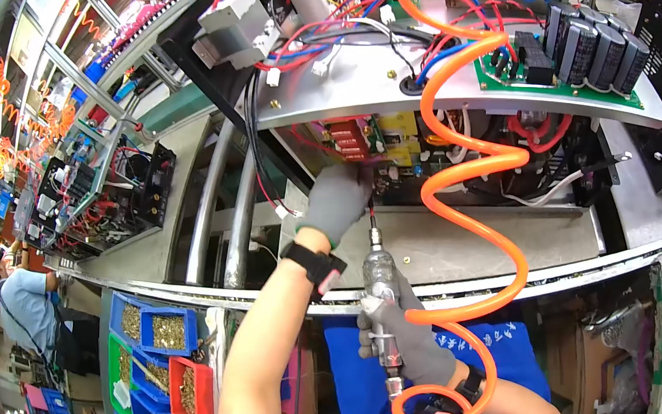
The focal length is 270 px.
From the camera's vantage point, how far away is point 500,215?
1.302 ft

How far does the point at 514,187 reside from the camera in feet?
1.164

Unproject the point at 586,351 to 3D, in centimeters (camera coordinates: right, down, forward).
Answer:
(74.5, 43.1, 44.3)

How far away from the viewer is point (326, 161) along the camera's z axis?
16.10 inches

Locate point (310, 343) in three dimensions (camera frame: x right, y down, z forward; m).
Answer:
(-0.071, 0.425, 0.779)

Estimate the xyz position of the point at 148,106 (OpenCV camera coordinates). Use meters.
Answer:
(-1.082, -0.586, 1.248)

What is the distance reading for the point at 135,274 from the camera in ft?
2.233

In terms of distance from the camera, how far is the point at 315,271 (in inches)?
12.14

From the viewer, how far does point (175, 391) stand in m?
0.402

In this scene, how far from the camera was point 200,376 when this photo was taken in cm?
38.2

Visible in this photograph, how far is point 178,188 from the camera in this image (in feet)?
2.493

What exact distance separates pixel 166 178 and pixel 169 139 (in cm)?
25.1

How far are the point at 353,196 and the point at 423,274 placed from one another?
182 mm

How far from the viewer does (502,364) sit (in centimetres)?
34.7

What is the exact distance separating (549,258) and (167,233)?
35.97 inches
